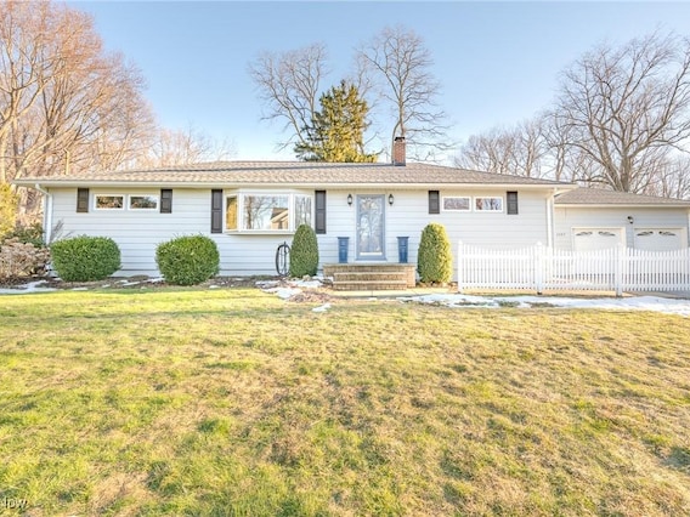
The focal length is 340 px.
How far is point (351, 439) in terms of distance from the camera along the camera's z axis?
201 centimetres

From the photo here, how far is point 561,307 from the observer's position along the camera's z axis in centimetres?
589

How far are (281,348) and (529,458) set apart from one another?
2.39 m

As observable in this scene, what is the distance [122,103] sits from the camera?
21.2m

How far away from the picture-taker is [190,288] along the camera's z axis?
795 cm

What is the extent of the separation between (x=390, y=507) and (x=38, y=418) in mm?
2255

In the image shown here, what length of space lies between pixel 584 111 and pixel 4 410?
30088 mm

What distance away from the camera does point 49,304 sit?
564 cm

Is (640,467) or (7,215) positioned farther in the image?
(7,215)

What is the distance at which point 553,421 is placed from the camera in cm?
220

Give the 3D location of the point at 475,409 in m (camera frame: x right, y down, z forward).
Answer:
(0.90, 1.04, 2.35)

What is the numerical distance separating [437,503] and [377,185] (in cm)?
911

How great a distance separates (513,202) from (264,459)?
10.8 metres

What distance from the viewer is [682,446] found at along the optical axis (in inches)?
77.4

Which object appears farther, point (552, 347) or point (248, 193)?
point (248, 193)

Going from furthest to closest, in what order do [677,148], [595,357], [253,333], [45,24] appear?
[677,148] → [45,24] → [253,333] → [595,357]

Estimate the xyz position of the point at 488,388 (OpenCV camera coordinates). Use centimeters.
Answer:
(112, 102, 267)

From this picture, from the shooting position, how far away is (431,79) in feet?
74.3

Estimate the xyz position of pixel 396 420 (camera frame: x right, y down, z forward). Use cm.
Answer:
(33, 105, 222)

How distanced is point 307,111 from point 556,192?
1912cm

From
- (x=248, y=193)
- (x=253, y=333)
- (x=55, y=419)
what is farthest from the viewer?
(x=248, y=193)

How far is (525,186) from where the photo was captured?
33.2 ft
